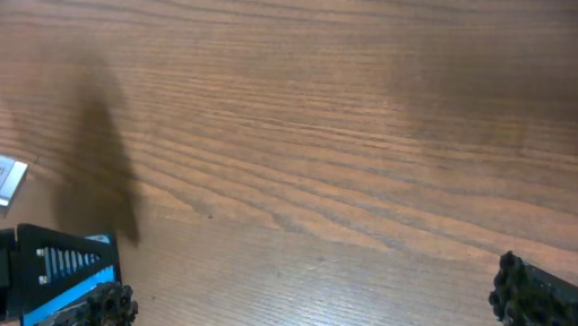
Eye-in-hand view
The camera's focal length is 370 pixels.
Seen from the camera, point (251, 180) lies at a depth of 329 mm.
Measured in 3D, the distance from point (251, 180) to point (489, 275) is 200 mm.
From the lens, point (302, 29) is about 344 mm away.
The distance separating point (575, 11) and point (512, 108) is roughly 86 mm.
Looking through the camera, point (512, 108) is about 269 mm away.
